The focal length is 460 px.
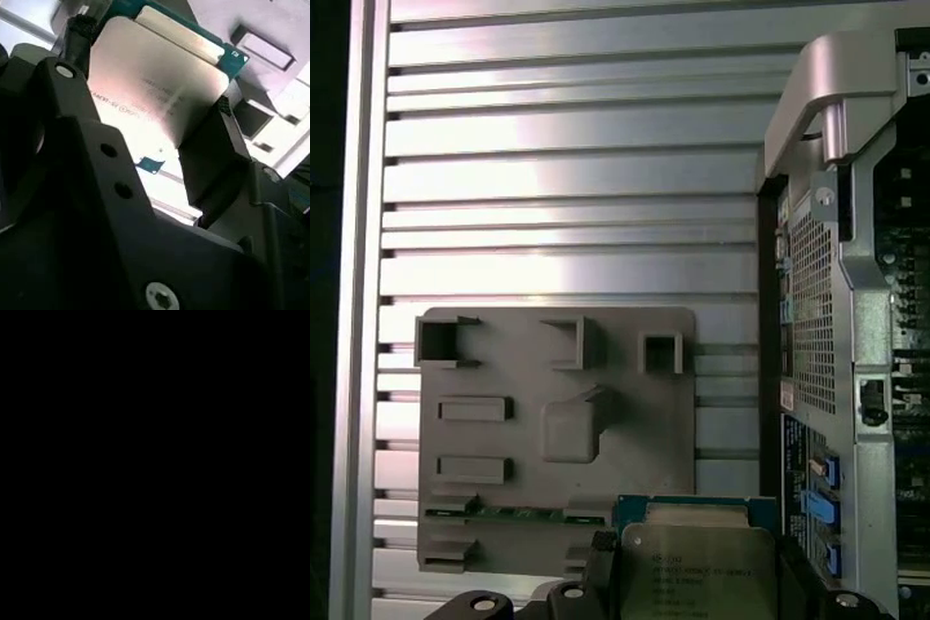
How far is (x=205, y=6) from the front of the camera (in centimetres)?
38.2

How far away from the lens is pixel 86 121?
3.75 inches

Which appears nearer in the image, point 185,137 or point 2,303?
point 2,303

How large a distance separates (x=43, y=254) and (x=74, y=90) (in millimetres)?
46

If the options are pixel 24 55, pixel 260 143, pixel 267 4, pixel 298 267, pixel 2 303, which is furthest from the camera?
pixel 260 143

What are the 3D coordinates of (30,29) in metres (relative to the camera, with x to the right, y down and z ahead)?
(-0.107, -0.108, 0.379)

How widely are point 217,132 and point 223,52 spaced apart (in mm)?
32

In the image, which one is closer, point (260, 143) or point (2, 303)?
point (2, 303)

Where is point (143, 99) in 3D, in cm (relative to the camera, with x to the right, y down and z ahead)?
(-0.4, -1.9, 15.5)

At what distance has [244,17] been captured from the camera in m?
0.391

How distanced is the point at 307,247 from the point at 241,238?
0.55 inches

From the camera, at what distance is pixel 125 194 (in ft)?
0.281

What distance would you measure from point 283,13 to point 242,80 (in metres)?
0.067

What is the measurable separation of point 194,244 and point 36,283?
3.3 cm

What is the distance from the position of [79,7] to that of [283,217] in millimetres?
306

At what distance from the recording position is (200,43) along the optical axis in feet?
0.524

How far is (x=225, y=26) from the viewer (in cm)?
39.4

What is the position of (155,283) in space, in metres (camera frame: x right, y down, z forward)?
(0.000, 0.019, 0.071)

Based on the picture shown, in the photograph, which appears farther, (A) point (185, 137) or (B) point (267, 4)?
(B) point (267, 4)

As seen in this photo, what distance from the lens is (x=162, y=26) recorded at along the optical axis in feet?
0.511

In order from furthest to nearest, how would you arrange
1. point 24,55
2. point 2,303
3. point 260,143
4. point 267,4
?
point 260,143 > point 267,4 > point 24,55 > point 2,303

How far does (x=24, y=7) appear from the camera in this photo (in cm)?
36.5

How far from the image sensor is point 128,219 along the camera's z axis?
0.079 meters
